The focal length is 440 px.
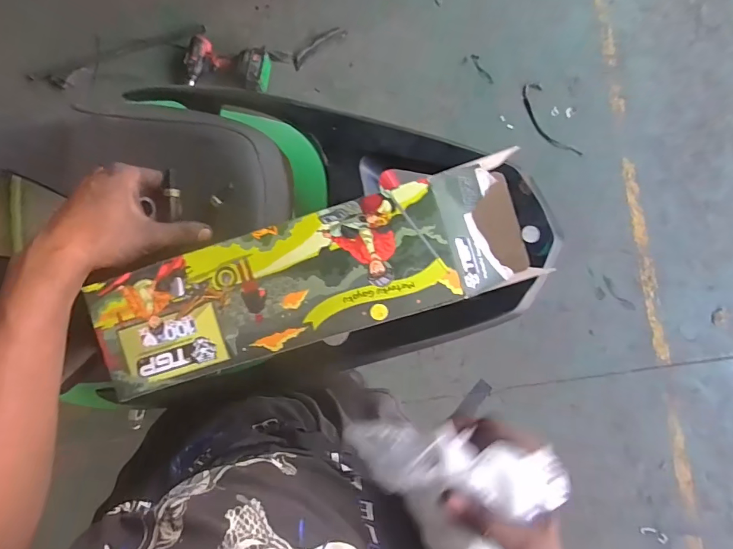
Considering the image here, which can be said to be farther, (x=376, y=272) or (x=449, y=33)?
(x=449, y=33)

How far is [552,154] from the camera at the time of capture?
1375mm

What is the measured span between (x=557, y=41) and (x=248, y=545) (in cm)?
155.0

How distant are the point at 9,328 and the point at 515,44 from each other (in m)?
1.463

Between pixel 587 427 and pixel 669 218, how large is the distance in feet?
2.318

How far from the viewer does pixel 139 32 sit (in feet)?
4.266

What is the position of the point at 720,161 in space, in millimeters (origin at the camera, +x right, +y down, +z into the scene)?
(1070, -343, 1318)

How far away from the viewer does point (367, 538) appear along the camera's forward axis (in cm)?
31.4

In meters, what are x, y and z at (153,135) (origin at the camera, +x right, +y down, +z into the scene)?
(-0.227, -0.149, 0.466)

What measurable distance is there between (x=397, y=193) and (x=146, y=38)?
1.334 m

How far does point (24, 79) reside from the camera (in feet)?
4.107

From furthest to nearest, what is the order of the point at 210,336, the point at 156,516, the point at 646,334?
1. the point at 646,334
2. the point at 210,336
3. the point at 156,516

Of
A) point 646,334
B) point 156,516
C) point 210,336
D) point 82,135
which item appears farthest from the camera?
point 646,334

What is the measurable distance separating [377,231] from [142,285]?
198mm

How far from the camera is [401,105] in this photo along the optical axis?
4.477 feet

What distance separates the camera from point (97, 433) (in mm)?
793

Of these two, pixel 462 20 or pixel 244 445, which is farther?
pixel 462 20

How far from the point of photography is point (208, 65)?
1275 mm

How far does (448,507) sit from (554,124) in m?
1.349

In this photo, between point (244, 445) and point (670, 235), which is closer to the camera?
point (244, 445)

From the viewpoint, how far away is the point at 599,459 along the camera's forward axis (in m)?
1.280

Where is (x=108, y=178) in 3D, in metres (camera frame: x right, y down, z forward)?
(-0.219, -0.082, 0.373)

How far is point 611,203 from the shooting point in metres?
1.321
